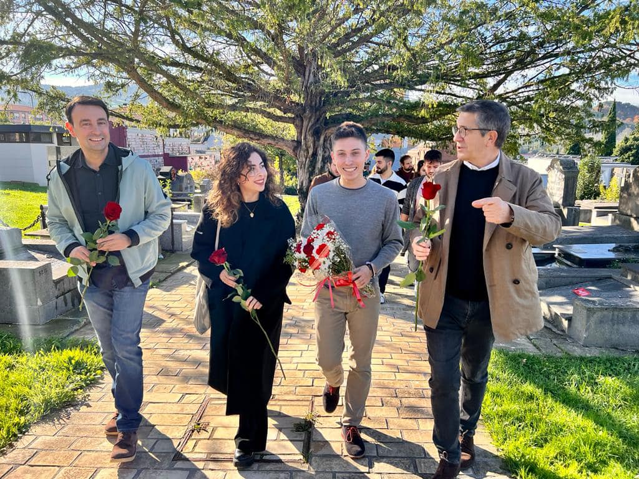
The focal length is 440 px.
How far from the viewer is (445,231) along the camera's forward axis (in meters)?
2.56

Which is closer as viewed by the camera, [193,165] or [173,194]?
[173,194]

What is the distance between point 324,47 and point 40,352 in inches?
245

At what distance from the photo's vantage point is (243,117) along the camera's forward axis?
12.4 metres

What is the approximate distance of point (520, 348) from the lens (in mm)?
4629

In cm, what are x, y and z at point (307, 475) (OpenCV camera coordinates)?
(-7, 145, 273)

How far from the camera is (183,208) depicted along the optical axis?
17812 mm

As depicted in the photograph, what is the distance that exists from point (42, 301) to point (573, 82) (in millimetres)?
9804

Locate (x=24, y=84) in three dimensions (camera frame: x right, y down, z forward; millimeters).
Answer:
(-5209, -2734, 7824)

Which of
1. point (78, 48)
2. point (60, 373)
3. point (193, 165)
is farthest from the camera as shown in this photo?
point (193, 165)

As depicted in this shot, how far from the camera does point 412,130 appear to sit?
473 inches

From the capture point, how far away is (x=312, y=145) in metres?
11.1

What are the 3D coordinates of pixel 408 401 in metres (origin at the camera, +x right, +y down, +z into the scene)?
(0.73, 1.32, 3.62)

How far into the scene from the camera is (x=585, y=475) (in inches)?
106

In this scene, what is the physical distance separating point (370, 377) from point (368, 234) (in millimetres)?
971

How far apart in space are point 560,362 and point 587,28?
6384 millimetres

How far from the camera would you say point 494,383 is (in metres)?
3.81

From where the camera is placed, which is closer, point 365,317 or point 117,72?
point 365,317

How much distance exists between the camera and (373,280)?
296 cm

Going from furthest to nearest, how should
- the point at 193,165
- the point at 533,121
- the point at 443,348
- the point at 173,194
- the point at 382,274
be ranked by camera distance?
the point at 193,165 > the point at 173,194 > the point at 533,121 > the point at 382,274 > the point at 443,348

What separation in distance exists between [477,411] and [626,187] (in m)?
8.95

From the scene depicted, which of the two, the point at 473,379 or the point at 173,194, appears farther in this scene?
the point at 173,194

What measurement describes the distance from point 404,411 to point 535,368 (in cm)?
148
